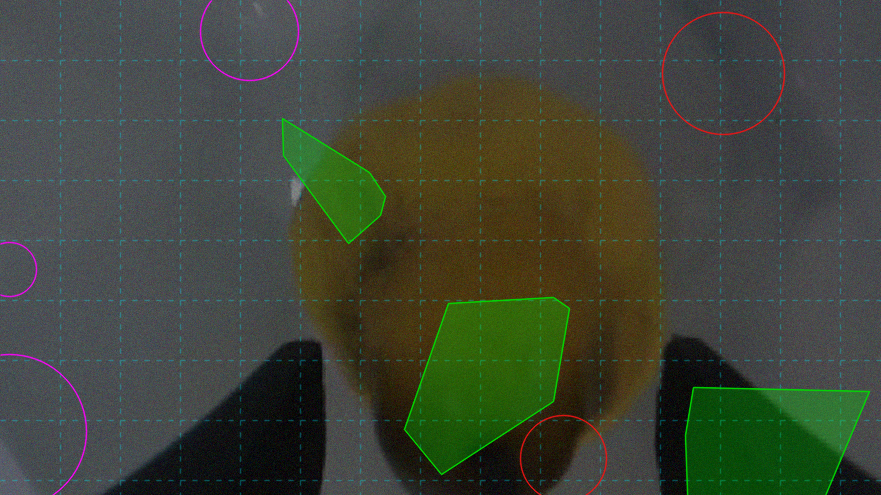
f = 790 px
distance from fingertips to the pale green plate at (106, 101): 11 cm.
